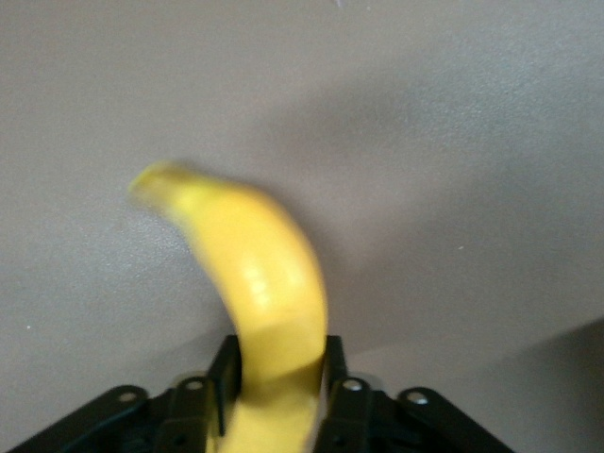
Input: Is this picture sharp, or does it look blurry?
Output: It looks rather blurry, especially around the upper end of the held object.
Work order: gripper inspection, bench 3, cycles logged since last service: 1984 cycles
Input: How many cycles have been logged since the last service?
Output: 1984 cycles
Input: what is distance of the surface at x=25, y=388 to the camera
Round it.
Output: 7 in
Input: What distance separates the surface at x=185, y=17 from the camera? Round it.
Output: 6 in
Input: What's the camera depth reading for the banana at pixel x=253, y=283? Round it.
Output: 5 in
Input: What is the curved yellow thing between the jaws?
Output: A banana
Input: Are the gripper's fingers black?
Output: Yes, they are.
